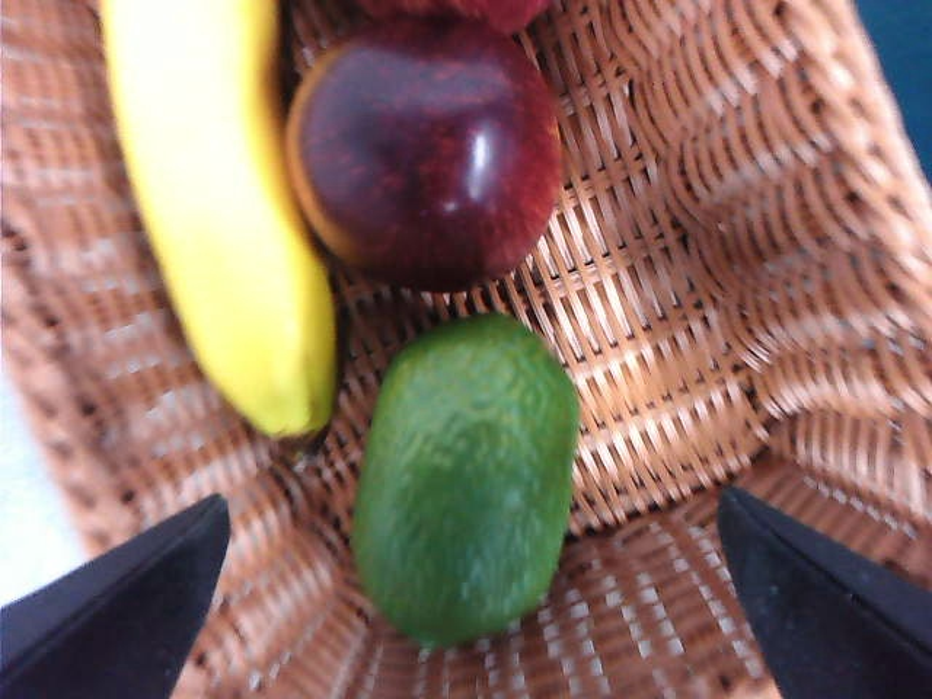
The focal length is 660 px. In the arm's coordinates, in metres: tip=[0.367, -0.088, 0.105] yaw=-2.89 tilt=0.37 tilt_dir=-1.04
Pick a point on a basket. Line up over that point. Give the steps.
Basket: pixel (685, 291)
Spot straight below the gripper: (490, 488)
Offset right in the image ≈ 0.050 m
Offset up in the image ≈ 0.045 m
Image right, in the arm's axes = (cos(yaw), sin(yaw)) = (cos(-2.89), sin(-2.89)) = (-0.969, -0.249)
Image up, in the arm's axes = (-sin(yaw), cos(yaw)) = (0.249, -0.969)
Move = offset right × image right + offset up × image up = 0.050 × (-0.969, -0.249) + 0.045 × (0.249, -0.969) = (-0.037, -0.056) m
Target = tip + move = (0.367, -0.088) + (-0.037, -0.056) = (0.330, -0.144) m
Length of the move = √((-0.037)² + (-0.056)²) = 0.067 m
Already lined up (within 0.02 m)? 0.067 ≥ 0.02, so no
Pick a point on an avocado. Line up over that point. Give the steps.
Avocado: pixel (466, 482)
Spot straight below the gripper: (490, 488)
Offset right in the image ≈ -0.006 m
Offset up in the image ≈ 0.001 m
Image right, in the arm's axes = (cos(yaw), sin(yaw)) = (cos(-2.89), sin(-2.89)) = (-0.969, -0.249)
Image up, in the arm's axes = (-sin(yaw), cos(yaw)) = (0.249, -0.969)
Move = offset right × image right + offset up × image up = -0.006 × (-0.969, -0.249) + 0.001 × (0.249, -0.969) = (0.006, 0.001) m
Target = tip + move = (0.367, -0.088) + (0.006, 0.001) = (0.373, -0.087) m
Length of the move = √(0.006² + 0.001²) = 0.006 m
Already lined up (within 0.02 m)? 0.006 < 0.02, so yes
